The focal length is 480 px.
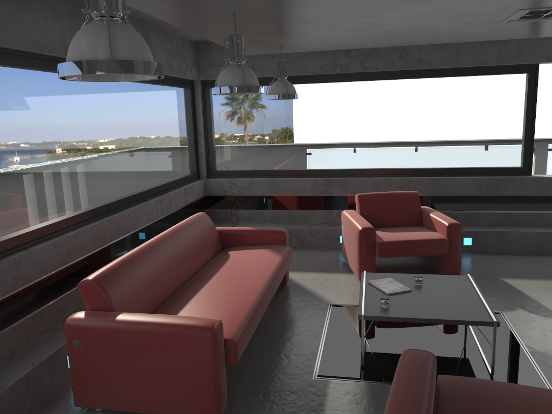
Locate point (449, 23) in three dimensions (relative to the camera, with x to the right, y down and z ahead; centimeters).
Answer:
(151, -159, 417)

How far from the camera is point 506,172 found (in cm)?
666

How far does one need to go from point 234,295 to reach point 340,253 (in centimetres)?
309

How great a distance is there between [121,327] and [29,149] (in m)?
1.78

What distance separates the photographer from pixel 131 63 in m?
1.70

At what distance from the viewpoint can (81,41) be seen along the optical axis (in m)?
1.71

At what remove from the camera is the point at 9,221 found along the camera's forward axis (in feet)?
11.9

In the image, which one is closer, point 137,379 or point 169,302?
point 137,379

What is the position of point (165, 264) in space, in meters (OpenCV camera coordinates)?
(-0.93, 0.49, 4.02)

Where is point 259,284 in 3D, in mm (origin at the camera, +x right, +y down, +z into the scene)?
(-143, 650, 4019)

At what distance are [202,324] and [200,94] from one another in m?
4.94

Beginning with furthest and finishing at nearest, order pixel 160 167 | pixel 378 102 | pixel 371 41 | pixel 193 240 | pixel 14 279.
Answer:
pixel 378 102 → pixel 160 167 → pixel 371 41 → pixel 193 240 → pixel 14 279

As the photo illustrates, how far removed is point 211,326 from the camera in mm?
2925

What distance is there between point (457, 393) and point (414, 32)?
341 centimetres

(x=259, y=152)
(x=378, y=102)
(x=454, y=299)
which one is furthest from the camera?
(x=259, y=152)

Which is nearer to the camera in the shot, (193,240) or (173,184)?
(193,240)

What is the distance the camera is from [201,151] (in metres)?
7.33

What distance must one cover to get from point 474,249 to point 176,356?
4.81 meters

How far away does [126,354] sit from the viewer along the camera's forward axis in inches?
119

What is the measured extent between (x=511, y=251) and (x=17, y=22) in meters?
6.09

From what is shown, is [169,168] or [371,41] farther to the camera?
[169,168]

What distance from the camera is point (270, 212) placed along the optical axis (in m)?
7.30

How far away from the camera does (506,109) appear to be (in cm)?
656
